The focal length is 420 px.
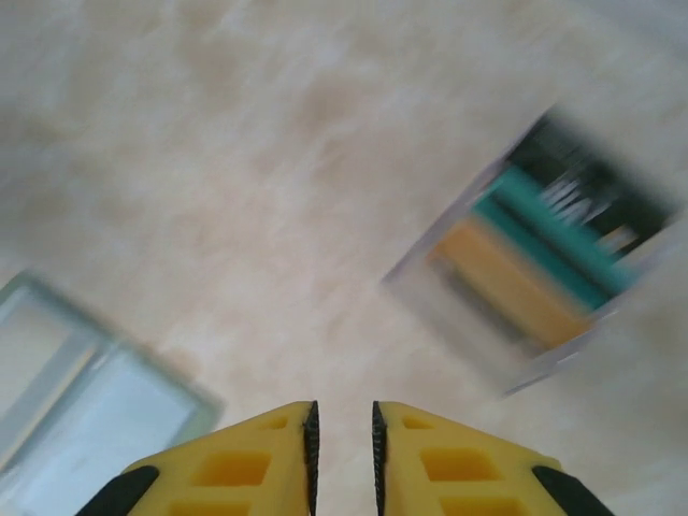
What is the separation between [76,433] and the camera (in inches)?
9.40

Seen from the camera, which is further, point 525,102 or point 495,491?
point 525,102

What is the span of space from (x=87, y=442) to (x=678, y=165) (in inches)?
17.30

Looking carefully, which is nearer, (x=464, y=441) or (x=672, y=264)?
(x=464, y=441)

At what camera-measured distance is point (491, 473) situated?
0.214 ft

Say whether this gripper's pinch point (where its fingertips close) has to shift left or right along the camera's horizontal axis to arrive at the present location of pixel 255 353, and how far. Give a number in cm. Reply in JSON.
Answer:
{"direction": "left", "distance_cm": 5.6}

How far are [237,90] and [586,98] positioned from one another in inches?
10.60

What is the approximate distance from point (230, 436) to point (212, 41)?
336 millimetres

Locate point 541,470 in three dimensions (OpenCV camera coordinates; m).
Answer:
(0.029, 0.031, 0.062)

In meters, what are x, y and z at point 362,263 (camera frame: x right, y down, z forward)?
(0.012, 0.001, 0.281)

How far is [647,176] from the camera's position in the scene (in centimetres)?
30.9

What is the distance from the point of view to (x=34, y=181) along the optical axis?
289 millimetres

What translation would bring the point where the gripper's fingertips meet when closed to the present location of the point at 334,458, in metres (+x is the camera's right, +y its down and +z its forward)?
(-0.006, 0.080, 0.154)

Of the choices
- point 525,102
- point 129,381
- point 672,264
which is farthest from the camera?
point 525,102

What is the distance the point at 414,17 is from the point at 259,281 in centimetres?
24.8

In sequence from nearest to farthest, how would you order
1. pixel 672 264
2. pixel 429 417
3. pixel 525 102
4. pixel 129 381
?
pixel 429 417, pixel 129 381, pixel 672 264, pixel 525 102

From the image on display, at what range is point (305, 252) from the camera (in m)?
0.282

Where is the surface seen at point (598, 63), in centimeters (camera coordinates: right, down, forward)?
(20.4, -16.0, 33.6)

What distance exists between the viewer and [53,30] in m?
0.324

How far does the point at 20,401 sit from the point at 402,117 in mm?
306

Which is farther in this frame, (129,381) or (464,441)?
(129,381)

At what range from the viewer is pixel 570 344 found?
10.71 inches

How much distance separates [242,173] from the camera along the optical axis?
0.296m

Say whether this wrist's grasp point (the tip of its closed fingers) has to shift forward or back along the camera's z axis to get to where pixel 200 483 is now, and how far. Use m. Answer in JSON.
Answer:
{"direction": "back", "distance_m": 0.028}

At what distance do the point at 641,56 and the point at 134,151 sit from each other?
1.319ft

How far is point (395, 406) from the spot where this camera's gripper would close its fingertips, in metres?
0.014

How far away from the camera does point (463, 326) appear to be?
0.272 meters
